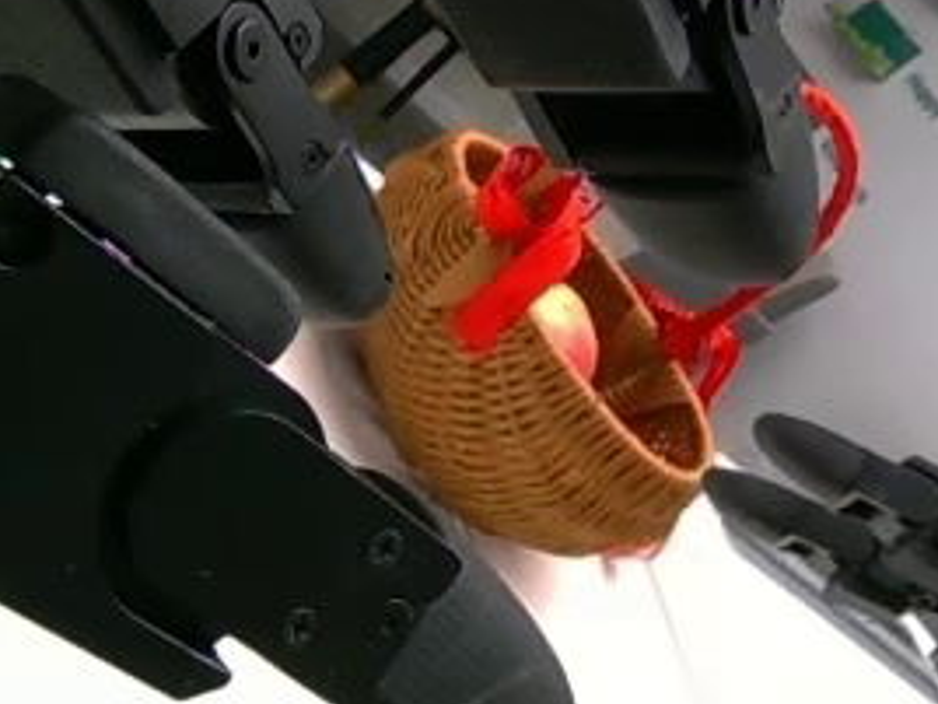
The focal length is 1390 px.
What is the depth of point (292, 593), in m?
0.108
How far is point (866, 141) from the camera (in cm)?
351.8
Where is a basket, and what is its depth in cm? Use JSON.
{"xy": [537, 387], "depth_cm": 51.3}
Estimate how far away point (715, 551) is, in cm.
82.3
